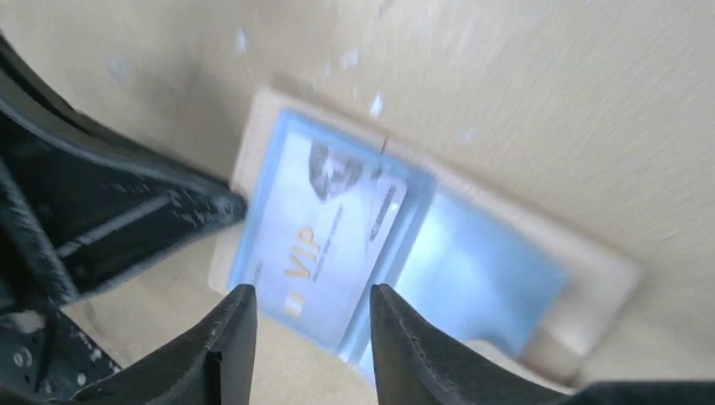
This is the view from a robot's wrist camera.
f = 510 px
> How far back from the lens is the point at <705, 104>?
161 millimeters
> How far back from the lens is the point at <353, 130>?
211 millimeters
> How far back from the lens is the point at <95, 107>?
275 millimeters
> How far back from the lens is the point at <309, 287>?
224 millimeters
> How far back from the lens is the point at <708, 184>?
164 millimeters
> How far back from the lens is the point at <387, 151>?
207 millimeters
